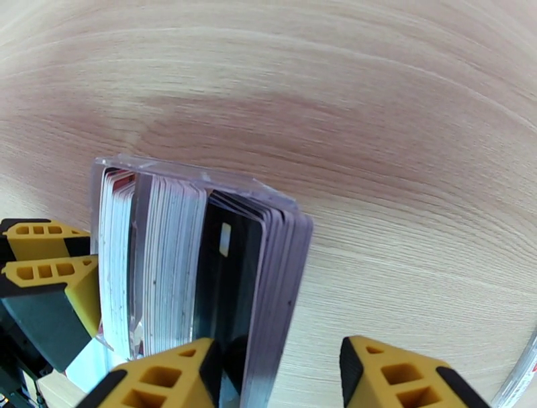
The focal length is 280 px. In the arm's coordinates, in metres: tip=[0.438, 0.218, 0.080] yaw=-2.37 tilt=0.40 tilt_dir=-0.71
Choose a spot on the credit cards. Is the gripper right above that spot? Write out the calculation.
Credit cards: at (228, 282)
Spot straight below the gripper: (284, 351)
Error right in the picture ~ -0.018 m
Error up in the picture ~ 0.026 m
Picture right, in the arm's axes = (cos(yaw), sin(yaw)) = (cos(-2.37), sin(-2.37)) = (-0.717, -0.697)
Picture up, in the arm's axes = (-sin(yaw), cos(yaw)) = (0.697, -0.717)
Move = error right * picture right + error up * picture up = -0.018 * (-0.717, -0.697) + 0.026 * (0.697, -0.717) = (0.031, -0.006) m
Goal = tip + move = (0.438, 0.218) + (0.031, -0.006) = (0.469, 0.212) m
Distance to move = sqrt(0.031**2 + (-0.006)**2) = 0.032 m
Lined up (within 0.02 m)? 0.032 >= 0.02, so no
